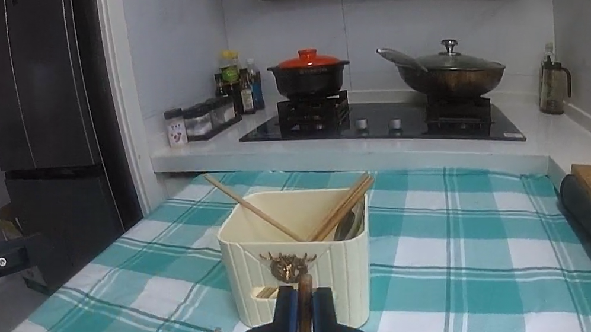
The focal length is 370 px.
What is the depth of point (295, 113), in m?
1.044
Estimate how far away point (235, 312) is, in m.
0.442
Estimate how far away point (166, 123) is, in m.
1.018
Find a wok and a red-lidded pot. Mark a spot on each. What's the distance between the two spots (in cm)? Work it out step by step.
Wok: at (449, 74), depth: about 80.9 cm
Red-lidded pot: at (307, 77), depth: about 98.4 cm
Difference across the image: about 34.9 cm
Depth difference = 98.4 - 80.9 = 17.5 cm
Straight-line distance = sqrt(difference across the image^2 + depth difference^2) = sqrt(34.9^2 + 17.5^2) = 39.0 cm
